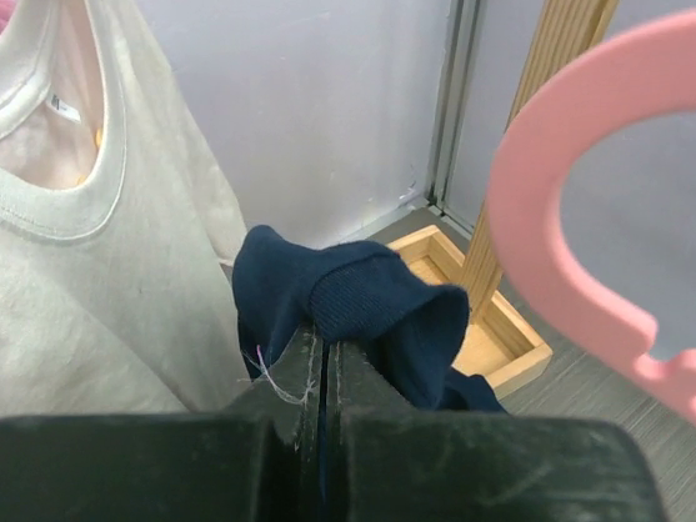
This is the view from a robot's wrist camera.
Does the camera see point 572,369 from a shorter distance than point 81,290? no
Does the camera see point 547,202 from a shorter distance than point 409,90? yes
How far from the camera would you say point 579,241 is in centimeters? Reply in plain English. 65.6 centimeters, roughly.
